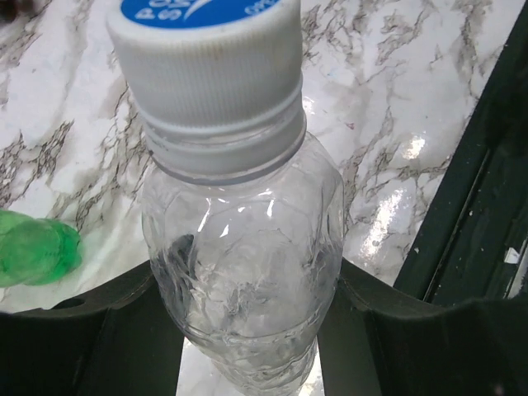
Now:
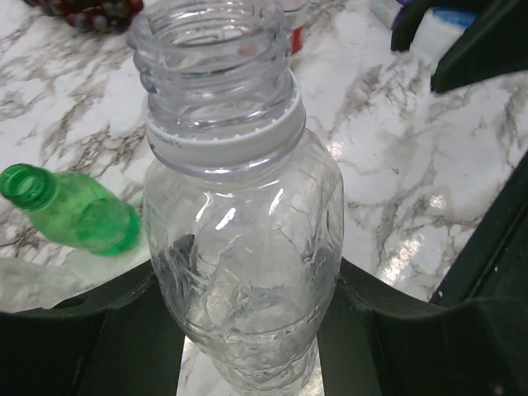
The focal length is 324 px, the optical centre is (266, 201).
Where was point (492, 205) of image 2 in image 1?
[459, 145]
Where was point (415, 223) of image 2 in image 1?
[379, 180]
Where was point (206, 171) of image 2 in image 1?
moved
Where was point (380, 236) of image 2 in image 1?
[344, 201]
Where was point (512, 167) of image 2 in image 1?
[476, 97]
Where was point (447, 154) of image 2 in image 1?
[404, 96]
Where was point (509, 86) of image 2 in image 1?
[463, 4]
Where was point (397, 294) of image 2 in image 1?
on the gripper
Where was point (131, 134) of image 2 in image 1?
[49, 139]
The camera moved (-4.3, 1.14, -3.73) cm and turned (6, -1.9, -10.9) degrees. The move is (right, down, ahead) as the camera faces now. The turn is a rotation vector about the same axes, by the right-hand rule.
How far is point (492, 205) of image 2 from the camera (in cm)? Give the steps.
Same point in image 1: (459, 145)
Lens distortion: small
With the camera's turn undone = (459, 145) rotated by (-6, 1.9, 10.9) degrees = (476, 217)
Parallax in x = 476 - 492 = -16 px
Pixels from centre = 476 - 266 = 210 px
Depth = (focal length * move right - pixels from centre * move ahead) / parallax = (324 * (-4.3) - 210 * (-3.73)) / (-16) = (-1393.2 - (-783.3)) / (-16) = -609.9 / (-16) = 38.1 cm
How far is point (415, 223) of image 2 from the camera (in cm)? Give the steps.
Same point in image 1: (379, 180)
Lens distortion: small
With the camera's turn undone = (379, 180) rotated by (-6, 1.9, 10.9) degrees = (390, 237)
Parallax in x = 390 - 415 = -25 px
Pixels from centre = 390 - 266 = 124 px
Depth = (focal length * move right - pixels from centre * move ahead) / parallax = (324 * (-4.3) - 124 * (-3.73)) / (-25) = (-1393.2 - (-462.52)) / (-25) = -930.68 / (-25) = 37.2 cm
